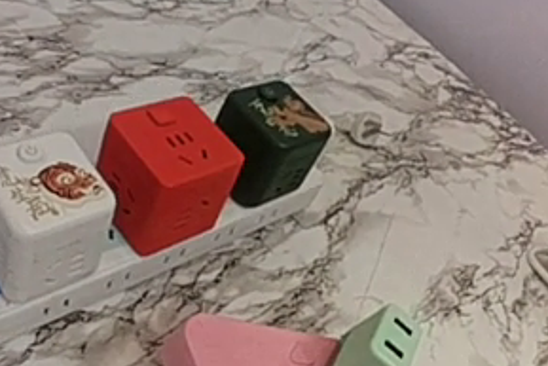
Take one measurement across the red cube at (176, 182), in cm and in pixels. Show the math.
Physical span: about 7.7 cm
Edges: (154, 104), (191, 236)
Span in pixels = sqrt((191 - 154)^2 + (236 - 104)^2) = 137 px
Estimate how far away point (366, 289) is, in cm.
45.4
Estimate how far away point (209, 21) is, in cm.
63.9
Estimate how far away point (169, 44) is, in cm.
57.2
